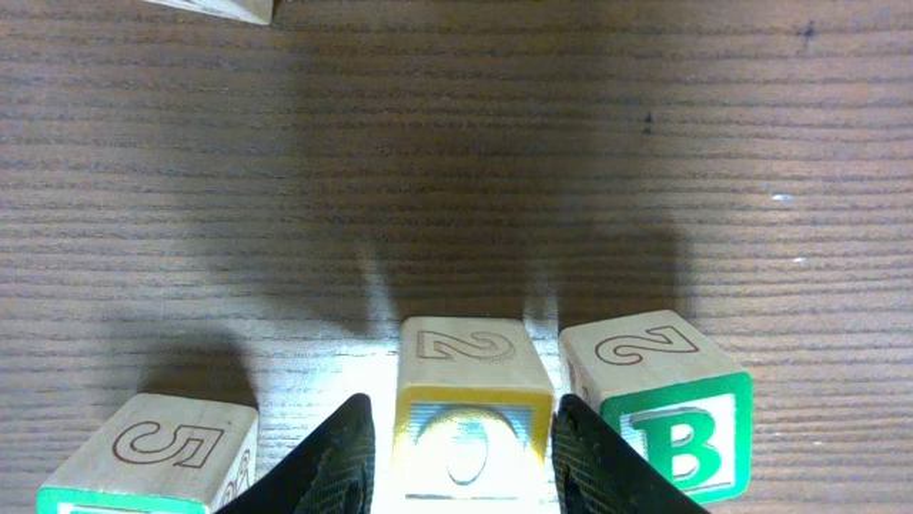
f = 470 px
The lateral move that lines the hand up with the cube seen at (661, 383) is 3.9 centimeters to the right.
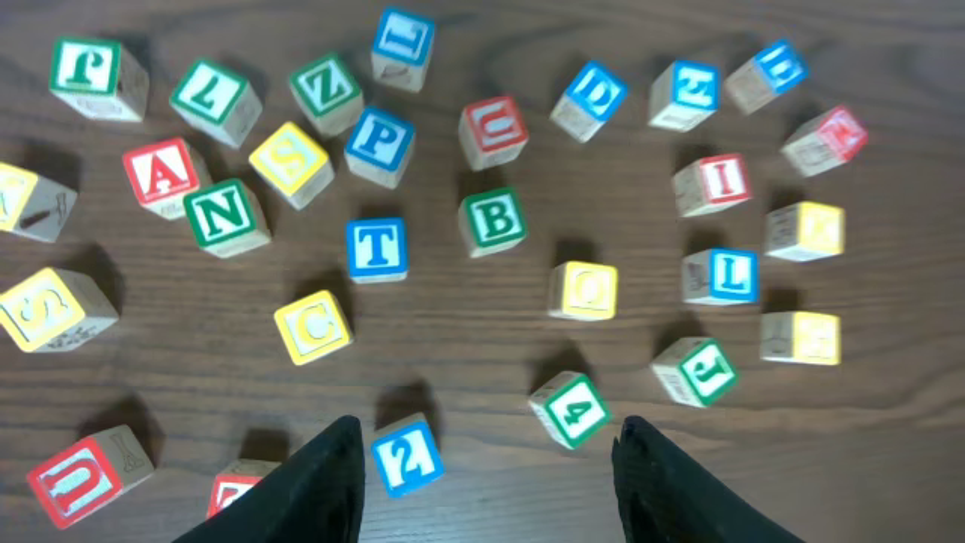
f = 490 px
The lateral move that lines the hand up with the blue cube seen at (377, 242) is 5.7 centimeters to the left.
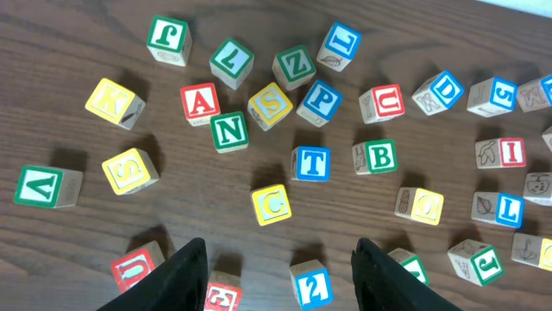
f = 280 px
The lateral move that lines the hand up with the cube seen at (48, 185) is 18.1 centimeters to the left.
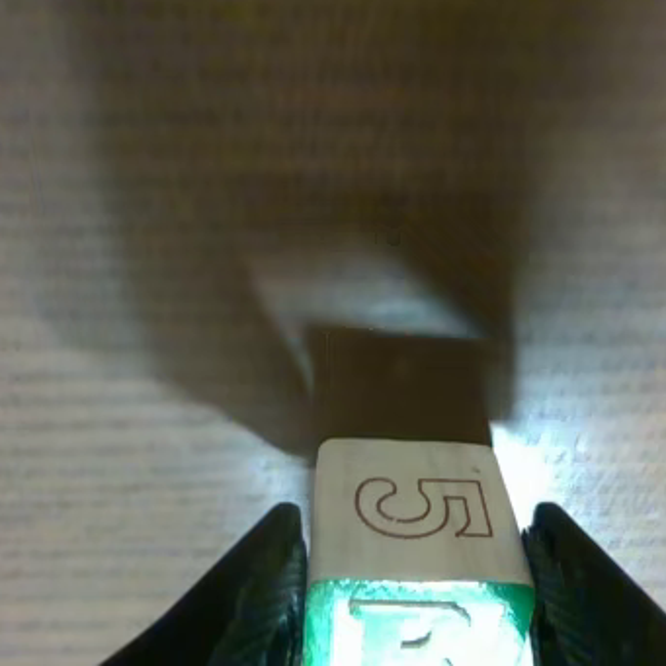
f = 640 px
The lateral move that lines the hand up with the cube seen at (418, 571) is 0.2 centimeters to the right.
